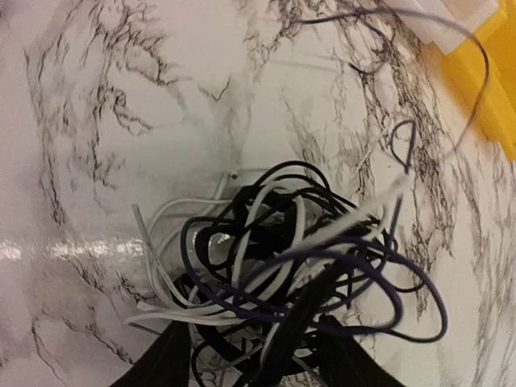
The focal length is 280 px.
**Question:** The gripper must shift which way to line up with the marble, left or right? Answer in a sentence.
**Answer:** Measured against the claw, the marble lies left.

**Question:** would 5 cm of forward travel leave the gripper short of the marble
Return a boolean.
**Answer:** true

